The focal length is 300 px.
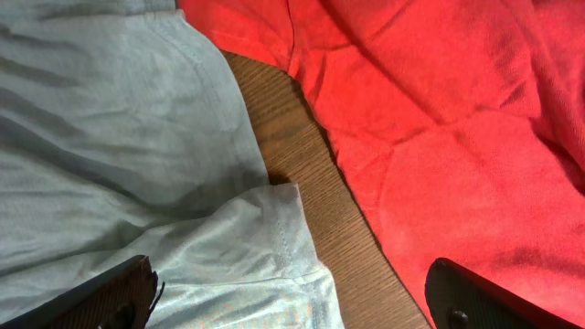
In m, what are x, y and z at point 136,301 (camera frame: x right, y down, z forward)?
(-0.044, 0.040, 0.085)

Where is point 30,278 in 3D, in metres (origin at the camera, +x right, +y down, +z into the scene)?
(-0.178, 0.079, 0.202)

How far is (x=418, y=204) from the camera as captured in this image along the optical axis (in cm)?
18.5

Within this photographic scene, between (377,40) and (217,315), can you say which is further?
(217,315)

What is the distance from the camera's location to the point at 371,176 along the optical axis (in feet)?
0.607

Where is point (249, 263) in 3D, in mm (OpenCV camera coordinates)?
(-26, 65, 194)

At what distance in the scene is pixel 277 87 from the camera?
186 mm

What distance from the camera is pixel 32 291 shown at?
0.203 m

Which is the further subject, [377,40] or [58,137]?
[58,137]

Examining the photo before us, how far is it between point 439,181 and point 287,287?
118 mm

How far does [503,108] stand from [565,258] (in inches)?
3.92

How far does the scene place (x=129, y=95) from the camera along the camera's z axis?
0.189 meters

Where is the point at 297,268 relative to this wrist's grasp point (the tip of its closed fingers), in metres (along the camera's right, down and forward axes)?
(0.005, 0.033, 0.099)

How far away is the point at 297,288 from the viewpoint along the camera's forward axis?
19.5 cm

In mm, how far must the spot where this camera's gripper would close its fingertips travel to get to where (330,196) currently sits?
100

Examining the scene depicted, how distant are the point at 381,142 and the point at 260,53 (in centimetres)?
9.2

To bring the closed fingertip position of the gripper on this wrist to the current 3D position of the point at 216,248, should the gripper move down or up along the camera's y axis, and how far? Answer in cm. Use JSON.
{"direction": "down", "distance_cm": 2.0}

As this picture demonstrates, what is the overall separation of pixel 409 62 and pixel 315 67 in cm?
5.4

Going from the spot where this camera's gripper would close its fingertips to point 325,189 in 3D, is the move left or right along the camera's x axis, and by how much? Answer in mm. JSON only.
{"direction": "right", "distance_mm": 23}

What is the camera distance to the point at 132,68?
0.187 m

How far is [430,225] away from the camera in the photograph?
0.186 metres

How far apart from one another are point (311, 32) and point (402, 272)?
0.527 ft

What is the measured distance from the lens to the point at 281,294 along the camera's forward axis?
19.5 cm

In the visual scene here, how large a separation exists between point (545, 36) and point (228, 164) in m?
0.200
